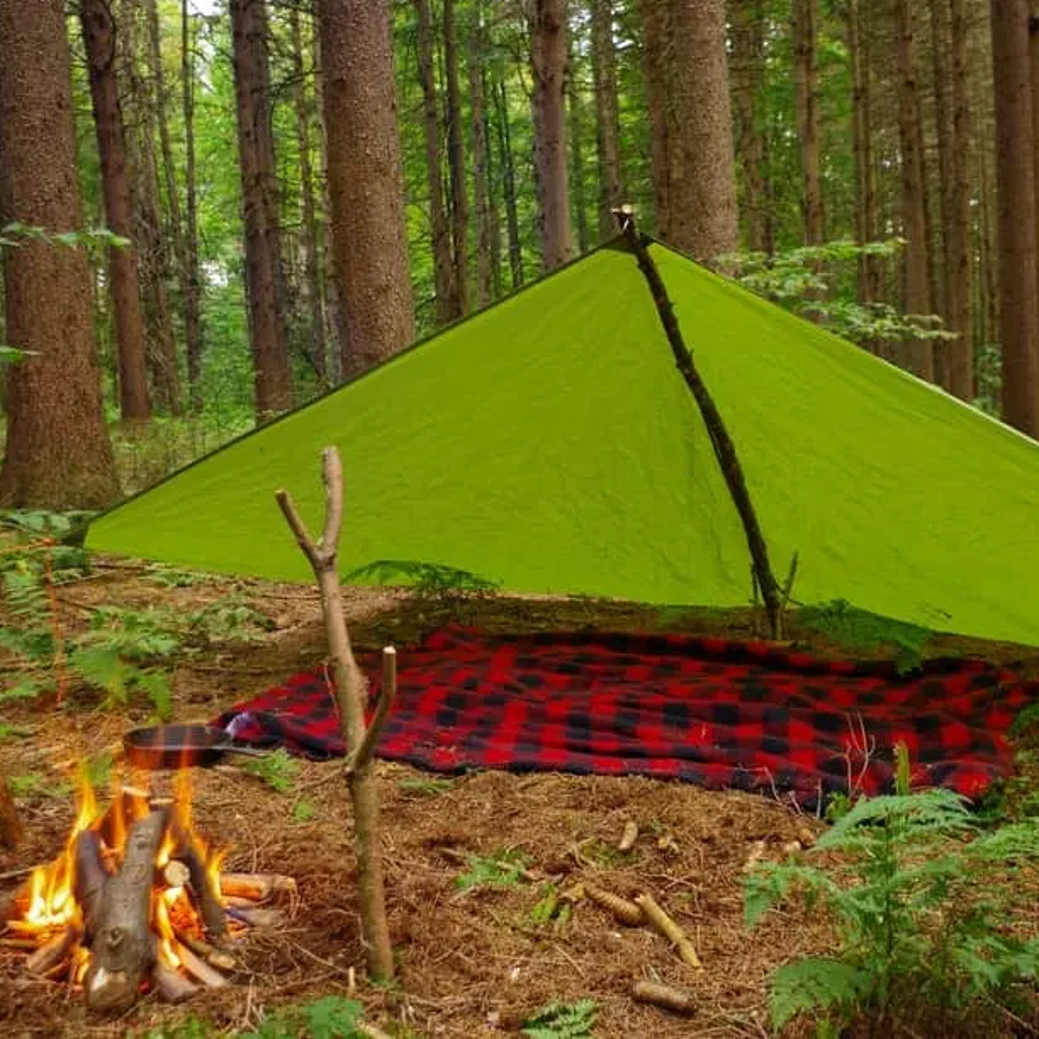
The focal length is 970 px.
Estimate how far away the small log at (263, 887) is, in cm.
195.8
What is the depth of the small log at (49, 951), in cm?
171.9
